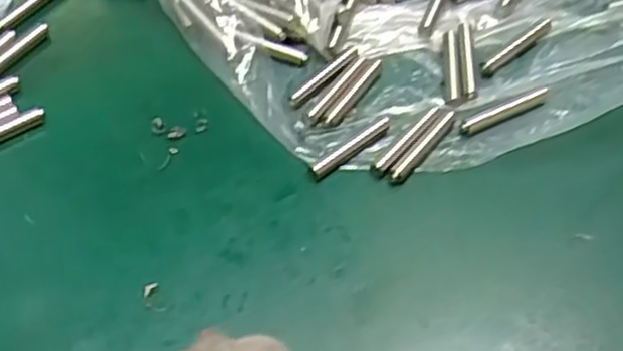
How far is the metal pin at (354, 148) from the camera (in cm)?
35.4
